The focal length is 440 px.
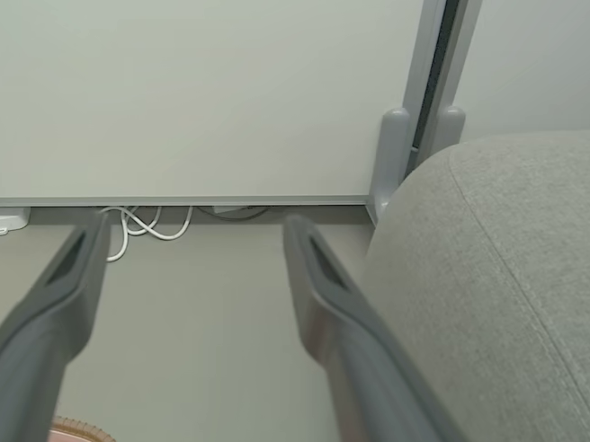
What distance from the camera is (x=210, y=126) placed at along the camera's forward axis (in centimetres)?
67.7

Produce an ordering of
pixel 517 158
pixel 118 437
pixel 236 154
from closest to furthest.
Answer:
pixel 517 158 < pixel 118 437 < pixel 236 154

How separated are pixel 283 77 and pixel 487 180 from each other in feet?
1.206

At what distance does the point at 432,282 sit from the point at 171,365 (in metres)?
0.393

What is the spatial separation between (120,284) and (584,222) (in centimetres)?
60.7

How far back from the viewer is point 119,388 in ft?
1.801

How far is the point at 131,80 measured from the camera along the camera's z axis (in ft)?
2.029

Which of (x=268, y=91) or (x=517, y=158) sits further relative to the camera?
(x=268, y=91)

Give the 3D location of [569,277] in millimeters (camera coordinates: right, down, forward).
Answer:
(149, 31, 275)

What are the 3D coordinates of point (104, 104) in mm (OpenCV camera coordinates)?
(-294, -182, 636)

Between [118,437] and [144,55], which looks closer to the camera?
[118,437]

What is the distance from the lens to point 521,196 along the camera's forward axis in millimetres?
337

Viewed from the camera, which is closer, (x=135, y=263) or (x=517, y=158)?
(x=517, y=158)

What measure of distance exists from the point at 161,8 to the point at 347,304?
23.66 inches

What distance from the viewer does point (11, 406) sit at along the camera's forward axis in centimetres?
5.7

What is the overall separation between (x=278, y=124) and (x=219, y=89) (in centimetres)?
10.8

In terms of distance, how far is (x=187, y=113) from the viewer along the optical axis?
0.660 metres

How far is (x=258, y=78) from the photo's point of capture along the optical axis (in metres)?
0.639

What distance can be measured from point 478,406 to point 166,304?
0.501 m

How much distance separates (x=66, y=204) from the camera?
29.23 inches

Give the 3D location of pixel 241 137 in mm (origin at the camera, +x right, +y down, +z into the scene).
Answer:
(-86, -134, 695)

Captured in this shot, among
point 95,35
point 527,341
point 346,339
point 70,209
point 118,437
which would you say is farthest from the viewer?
point 70,209

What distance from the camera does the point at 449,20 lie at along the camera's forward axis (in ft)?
2.067
